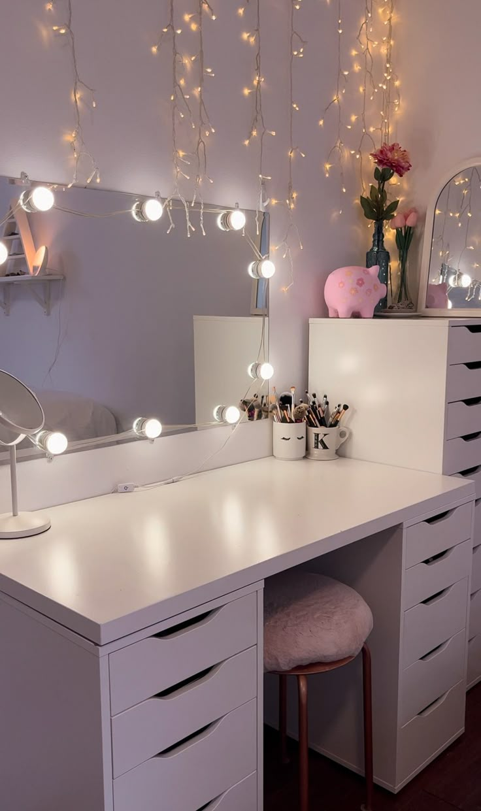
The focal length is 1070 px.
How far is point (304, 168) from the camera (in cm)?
312.4
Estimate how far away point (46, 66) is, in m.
2.47
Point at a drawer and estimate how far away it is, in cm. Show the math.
Pixel: (180, 653)
Edges: (110, 690), (256, 612)
Size in the image = sqrt((256 - 110)^2 + (690 - 612)^2) = 166 px
Real size ≈ 32.5 cm
Distance = focal length * real size / size in the image = 1070 * 32.5 / 166 = 209.5 cm
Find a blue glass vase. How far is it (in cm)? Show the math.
Pixel: (380, 259)
Edges: (376, 219), (382, 310)
Size in the image = sqrt((382 - 376)^2 + (310 - 219)^2) = 91 px
Real size ≈ 27.8 cm
Distance = focal length * real size / size in the image = 1070 * 27.8 / 91 = 326.9 cm
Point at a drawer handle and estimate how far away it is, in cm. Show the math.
Pixel: (191, 740)
Edges: (155, 757), (225, 717)
Size in the image = sqrt((225 - 155)^2 + (757 - 717)^2) = 81 px
Real size ≈ 15.9 cm
Distance = focal length * real size / size in the image = 1070 * 15.9 / 81 = 210.0 cm
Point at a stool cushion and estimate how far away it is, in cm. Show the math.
Pixel: (312, 620)
Edges: (263, 623), (372, 615)
Size in the image = sqrt((372 - 263)^2 + (623 - 615)^2) = 109 px
Real size ≈ 25.0 cm
Distance = focal length * real size / size in the image = 1070 * 25.0 / 109 = 245.4 cm
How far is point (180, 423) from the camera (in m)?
2.83
